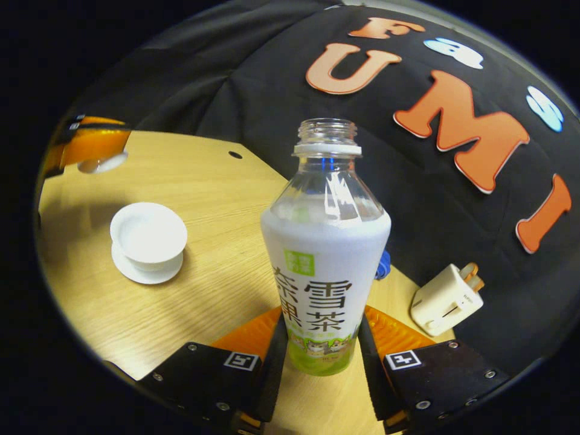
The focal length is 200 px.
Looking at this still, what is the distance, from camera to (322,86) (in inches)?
18.79

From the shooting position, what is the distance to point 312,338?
3.64 inches

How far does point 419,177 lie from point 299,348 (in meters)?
0.501

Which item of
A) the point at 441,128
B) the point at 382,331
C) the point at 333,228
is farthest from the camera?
the point at 441,128

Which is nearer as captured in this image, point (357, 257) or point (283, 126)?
point (357, 257)

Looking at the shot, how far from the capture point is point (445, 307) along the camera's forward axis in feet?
0.871

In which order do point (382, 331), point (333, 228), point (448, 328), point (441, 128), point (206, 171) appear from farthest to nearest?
point (206, 171), point (441, 128), point (448, 328), point (382, 331), point (333, 228)

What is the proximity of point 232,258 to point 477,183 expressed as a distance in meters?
0.585

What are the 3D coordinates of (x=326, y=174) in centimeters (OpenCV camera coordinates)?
(1.5, -2.0, 7.7)

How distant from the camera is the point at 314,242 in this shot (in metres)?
0.066

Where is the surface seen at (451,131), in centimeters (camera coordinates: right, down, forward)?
(39.7, -26.1, 31.8)

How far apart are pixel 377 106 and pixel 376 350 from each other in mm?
596

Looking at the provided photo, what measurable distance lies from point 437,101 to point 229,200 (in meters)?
0.619

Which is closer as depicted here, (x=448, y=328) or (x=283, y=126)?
(x=448, y=328)

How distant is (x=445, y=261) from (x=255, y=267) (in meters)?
0.510

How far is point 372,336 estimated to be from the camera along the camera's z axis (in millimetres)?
85

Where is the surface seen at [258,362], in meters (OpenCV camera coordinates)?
(-0.018, 0.075, 0.065)

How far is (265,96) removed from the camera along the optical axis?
1.742ft

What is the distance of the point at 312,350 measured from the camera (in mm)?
98

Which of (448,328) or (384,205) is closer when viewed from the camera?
(448,328)

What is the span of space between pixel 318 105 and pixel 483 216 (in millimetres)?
609

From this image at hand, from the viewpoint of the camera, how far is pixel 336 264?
0.226 ft

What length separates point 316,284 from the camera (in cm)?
7.5
